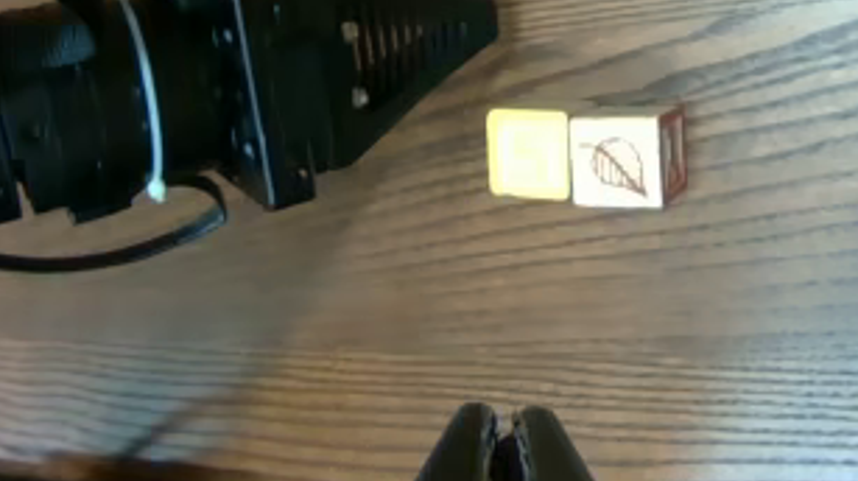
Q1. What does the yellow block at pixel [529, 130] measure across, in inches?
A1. 1.1in

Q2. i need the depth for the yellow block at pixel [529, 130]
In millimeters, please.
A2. 306mm

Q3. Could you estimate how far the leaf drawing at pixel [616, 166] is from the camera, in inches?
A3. 11.6in

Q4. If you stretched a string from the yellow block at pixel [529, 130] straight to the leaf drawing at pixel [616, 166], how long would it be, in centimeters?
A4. 3.2cm

